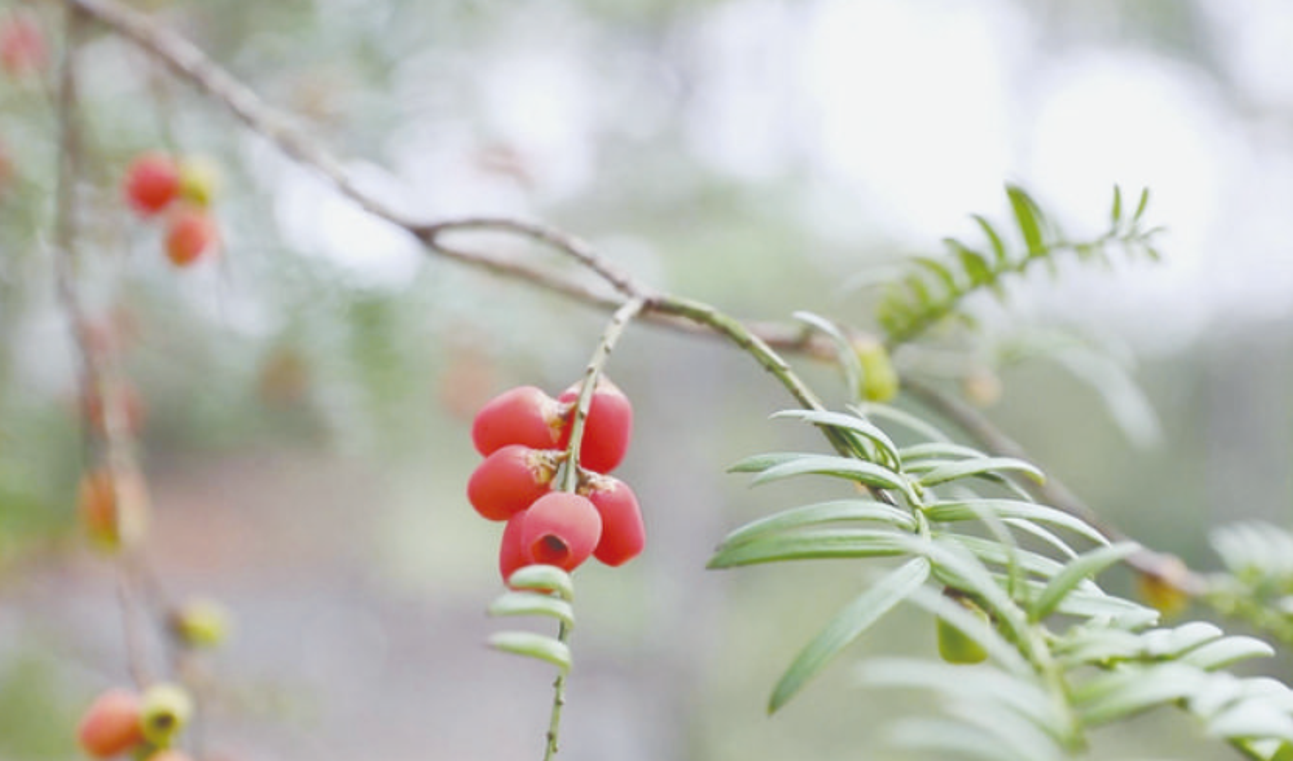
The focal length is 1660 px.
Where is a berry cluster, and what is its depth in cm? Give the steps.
Location: (532, 476)
Opposite edges: (519, 387), (586, 558)
Size in pixels = sqrt((586 - 519)**2 + (558 - 387)**2) = 184 px
Real size ~ 2.2 cm
Distance = focal length * real size / size in pixels = 1660 * 2.2 / 184 = 19.8 cm
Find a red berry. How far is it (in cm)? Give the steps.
Location: (602, 427)
Opposite edges: (602, 381), (602, 472)
Size in pixels = 472 - 381 = 91 px
Real size ~ 1.1 cm
Distance = focal length * real size / size in pixels = 1660 * 1.1 / 91 = 20.1 cm
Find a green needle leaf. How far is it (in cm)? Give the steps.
Location: (821, 517)
Opposite edges: (728, 535), (908, 513)
Size in pixels = sqrt((908 - 728)**2 + (535 - 513)**2) = 181 px
Real size ~ 2.0 cm
Distance = focal length * real size / size in pixels = 1660 * 2.0 / 181 = 18.3 cm
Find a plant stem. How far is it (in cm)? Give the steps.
Location: (591, 385)
Opposite edges: (561, 489), (630, 298)
Size in pixels = sqrt((630 - 561)**2 + (489 - 298)**2) = 203 px
Real size ~ 2.3 cm
Distance = focal length * real size / size in pixels = 1660 * 2.3 / 203 = 18.8 cm
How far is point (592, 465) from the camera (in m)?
0.204
